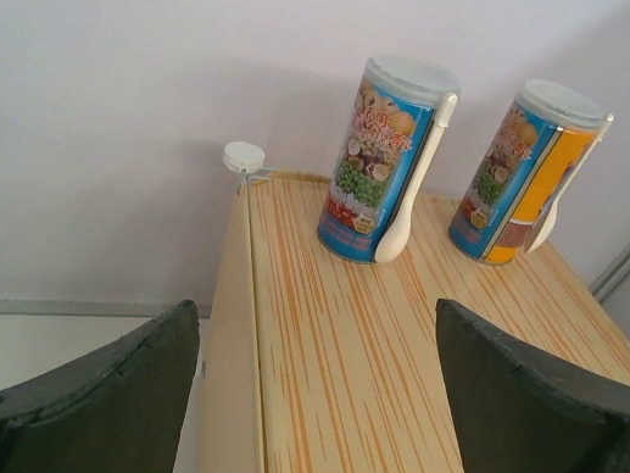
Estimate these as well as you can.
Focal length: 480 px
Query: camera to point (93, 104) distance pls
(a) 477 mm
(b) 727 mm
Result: a
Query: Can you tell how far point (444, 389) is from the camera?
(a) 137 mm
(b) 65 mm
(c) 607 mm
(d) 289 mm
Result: d
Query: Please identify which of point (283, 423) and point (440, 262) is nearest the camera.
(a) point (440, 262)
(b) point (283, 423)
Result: b
